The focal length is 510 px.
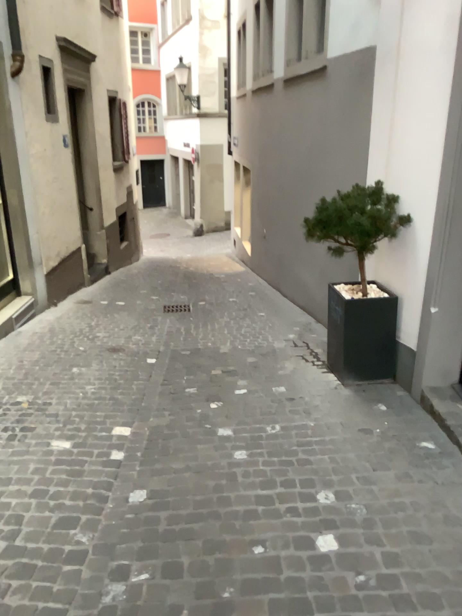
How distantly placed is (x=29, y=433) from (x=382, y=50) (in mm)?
3782

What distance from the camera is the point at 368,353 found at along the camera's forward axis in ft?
12.9

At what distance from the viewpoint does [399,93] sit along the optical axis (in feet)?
12.3

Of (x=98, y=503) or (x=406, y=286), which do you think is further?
(x=406, y=286)

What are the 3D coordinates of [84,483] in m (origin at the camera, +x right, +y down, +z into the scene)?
(-0.78, 0.93, 2.67)

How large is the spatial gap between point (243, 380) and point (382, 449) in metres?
1.47

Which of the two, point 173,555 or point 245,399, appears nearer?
point 173,555

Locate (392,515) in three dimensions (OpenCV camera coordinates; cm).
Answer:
(74, 96, 235)

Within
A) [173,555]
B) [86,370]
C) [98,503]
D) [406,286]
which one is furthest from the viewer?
[86,370]

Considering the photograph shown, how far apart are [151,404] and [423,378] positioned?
6.32 ft

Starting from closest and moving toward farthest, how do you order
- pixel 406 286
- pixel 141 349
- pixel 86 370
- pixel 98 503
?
pixel 98 503, pixel 406 286, pixel 86 370, pixel 141 349

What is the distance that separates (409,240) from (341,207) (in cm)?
55

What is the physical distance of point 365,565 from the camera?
2.05 metres

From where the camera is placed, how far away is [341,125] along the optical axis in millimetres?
4883

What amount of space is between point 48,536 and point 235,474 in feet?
3.20

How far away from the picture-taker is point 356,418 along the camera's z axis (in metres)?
3.36

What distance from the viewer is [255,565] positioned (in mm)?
2070

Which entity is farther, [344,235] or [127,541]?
[344,235]

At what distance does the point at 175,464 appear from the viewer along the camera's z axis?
2875 millimetres

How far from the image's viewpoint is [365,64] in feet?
14.3

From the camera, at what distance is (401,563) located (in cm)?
206

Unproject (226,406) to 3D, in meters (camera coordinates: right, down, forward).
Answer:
(-0.04, 0.72, 3.65)

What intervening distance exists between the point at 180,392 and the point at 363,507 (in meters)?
1.87
